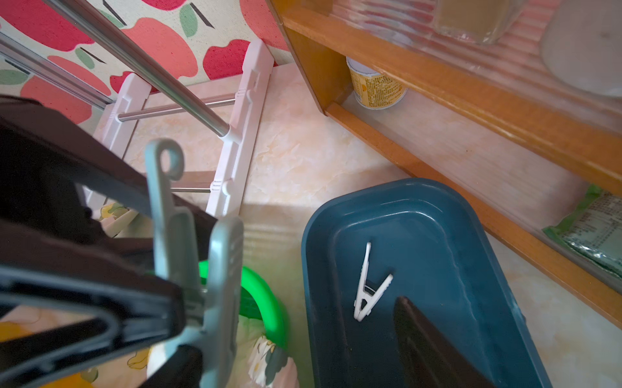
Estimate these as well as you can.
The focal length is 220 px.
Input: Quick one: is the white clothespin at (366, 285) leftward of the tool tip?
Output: No.
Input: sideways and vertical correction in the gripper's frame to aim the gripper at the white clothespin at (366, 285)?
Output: Right: 6.2 cm, down: 12.3 cm.
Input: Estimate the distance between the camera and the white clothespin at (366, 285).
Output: 25.6 cm.
